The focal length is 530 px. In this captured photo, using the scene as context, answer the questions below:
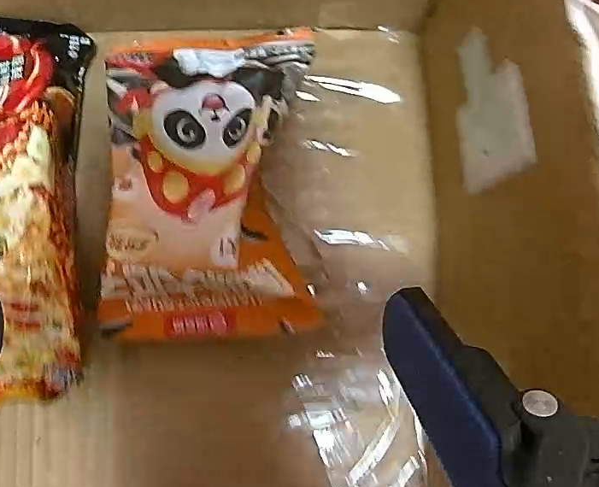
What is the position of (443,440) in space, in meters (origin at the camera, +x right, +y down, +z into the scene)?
(0.027, 0.036, 0.089)

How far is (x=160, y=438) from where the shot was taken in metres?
0.161

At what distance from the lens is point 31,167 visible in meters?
0.143

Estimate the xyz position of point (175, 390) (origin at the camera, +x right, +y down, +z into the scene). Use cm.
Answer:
(-3.8, 4.8, 16.3)

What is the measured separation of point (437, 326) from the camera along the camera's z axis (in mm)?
99

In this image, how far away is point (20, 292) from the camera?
0.457 ft

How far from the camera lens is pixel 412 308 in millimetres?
103

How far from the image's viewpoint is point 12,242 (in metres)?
0.140

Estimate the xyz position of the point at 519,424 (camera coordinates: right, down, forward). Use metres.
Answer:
(0.036, 0.030, 0.077)

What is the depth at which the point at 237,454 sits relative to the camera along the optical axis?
0.162 metres

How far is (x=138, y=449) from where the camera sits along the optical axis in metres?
0.160

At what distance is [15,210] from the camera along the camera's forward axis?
141 mm

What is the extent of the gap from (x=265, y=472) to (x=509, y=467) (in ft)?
0.351
